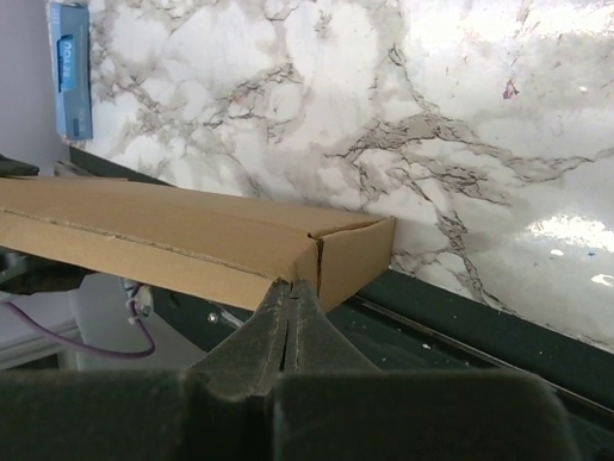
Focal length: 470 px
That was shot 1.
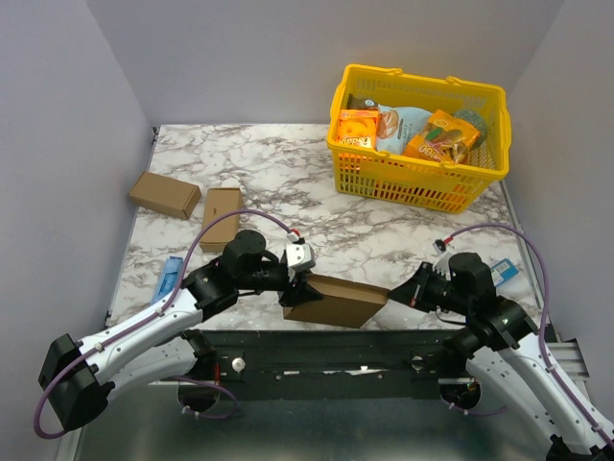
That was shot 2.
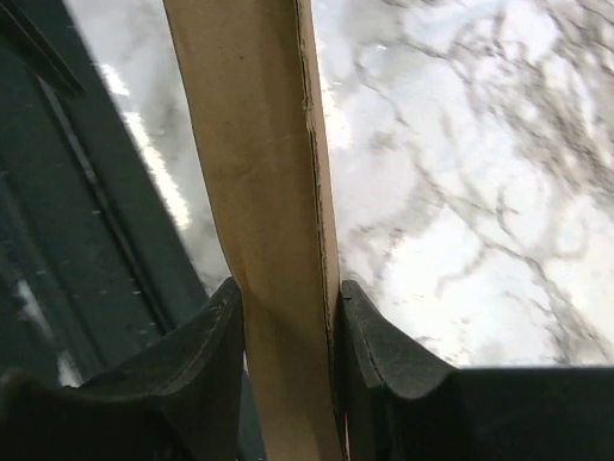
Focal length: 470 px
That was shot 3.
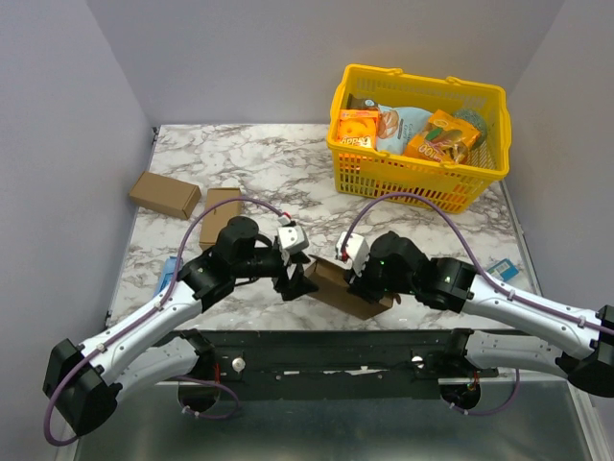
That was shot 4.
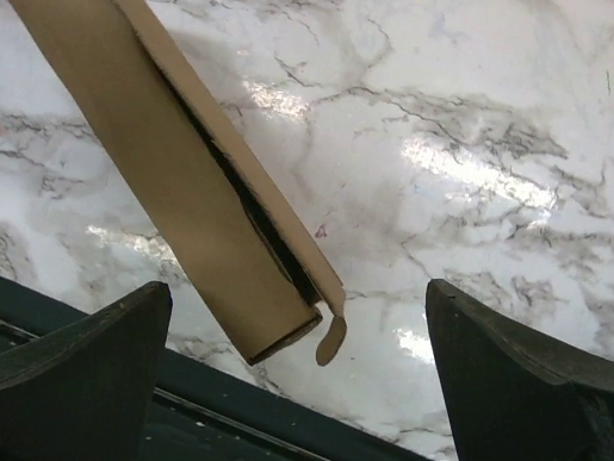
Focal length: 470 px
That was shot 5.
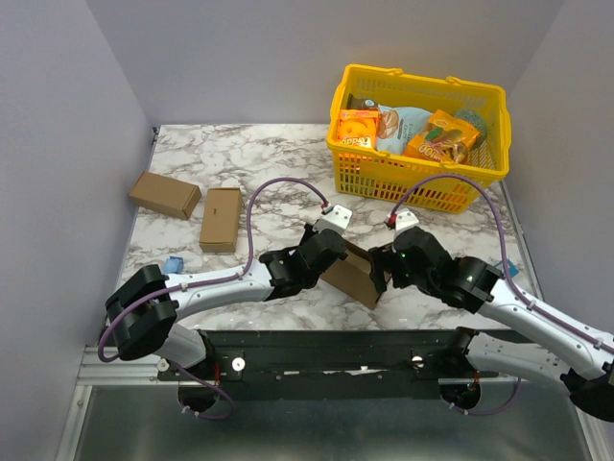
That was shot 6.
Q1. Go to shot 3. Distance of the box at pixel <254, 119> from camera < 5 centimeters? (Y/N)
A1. N

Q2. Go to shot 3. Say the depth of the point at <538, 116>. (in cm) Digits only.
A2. 29.6

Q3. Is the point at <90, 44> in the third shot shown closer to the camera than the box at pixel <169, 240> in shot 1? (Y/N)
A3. N

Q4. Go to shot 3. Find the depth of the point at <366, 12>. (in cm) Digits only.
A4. 29.2

